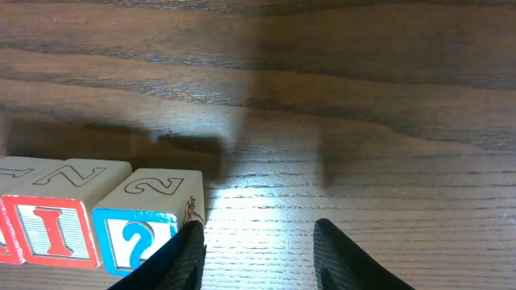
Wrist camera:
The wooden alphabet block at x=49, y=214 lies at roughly 88 millimetres from the camera.
